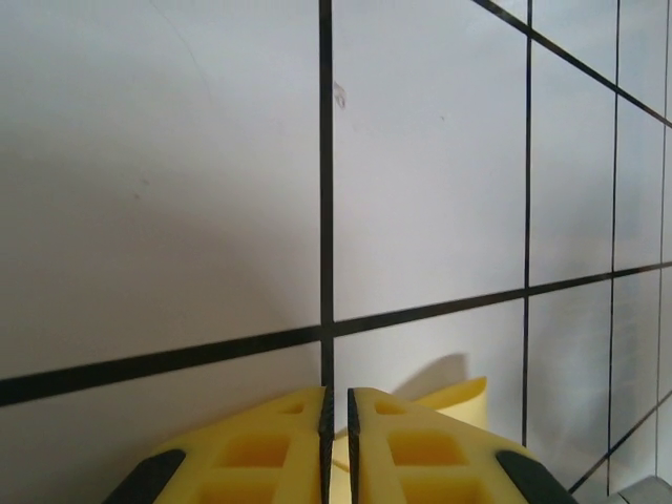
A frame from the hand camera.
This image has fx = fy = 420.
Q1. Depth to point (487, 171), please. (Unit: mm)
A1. 141 millimetres.

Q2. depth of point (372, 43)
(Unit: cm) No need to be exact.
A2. 11 centimetres.

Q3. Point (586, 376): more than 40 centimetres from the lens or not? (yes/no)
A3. No.

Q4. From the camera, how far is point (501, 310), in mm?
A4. 150 millimetres.

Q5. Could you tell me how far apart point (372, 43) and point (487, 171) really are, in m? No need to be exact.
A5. 0.06 metres.

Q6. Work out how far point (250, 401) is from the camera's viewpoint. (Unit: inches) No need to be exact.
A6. 3 inches.

